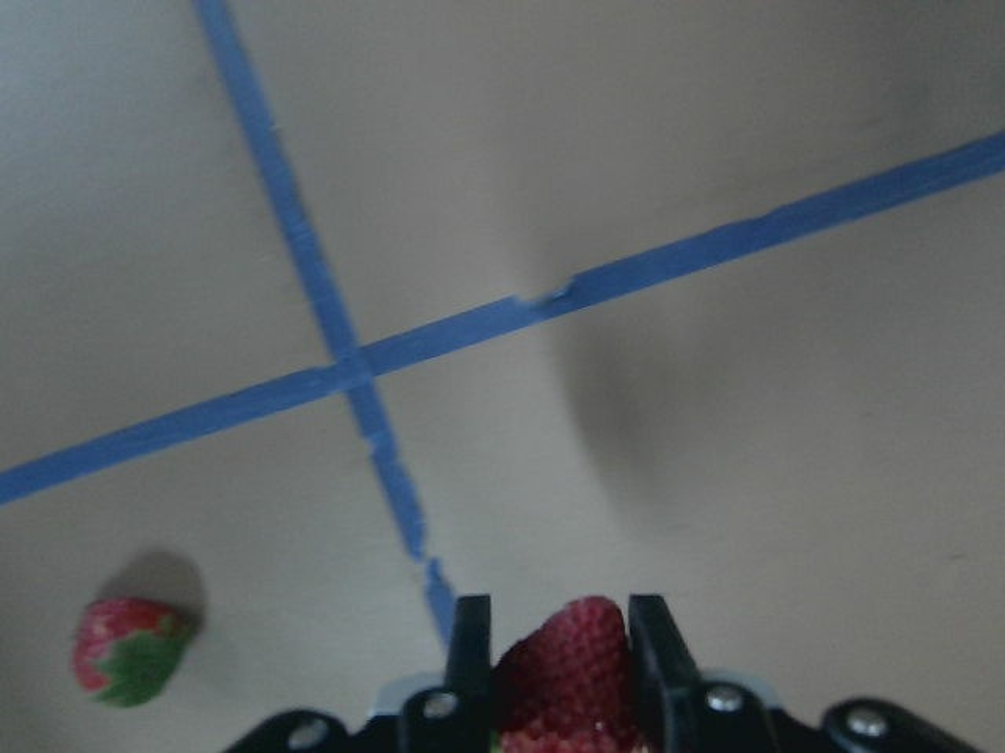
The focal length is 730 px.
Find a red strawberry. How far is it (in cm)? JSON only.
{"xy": [131, 639], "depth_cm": 21.2}
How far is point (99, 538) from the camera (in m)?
0.234
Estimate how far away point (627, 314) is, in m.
0.207
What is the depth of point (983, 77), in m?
0.189
